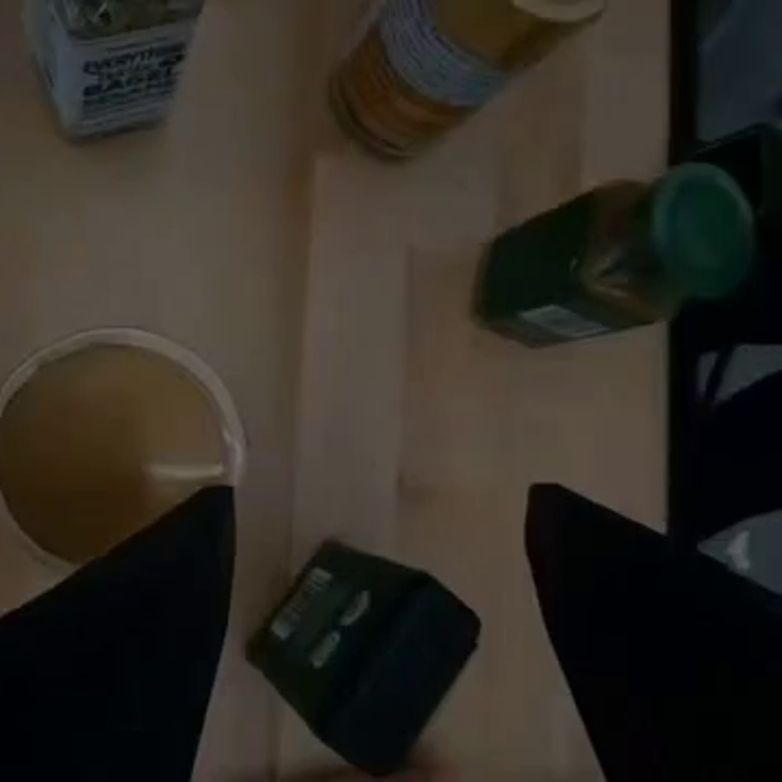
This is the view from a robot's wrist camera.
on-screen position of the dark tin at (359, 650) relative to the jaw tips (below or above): below
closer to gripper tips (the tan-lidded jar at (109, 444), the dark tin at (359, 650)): the tan-lidded jar
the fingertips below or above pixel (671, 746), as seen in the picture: above
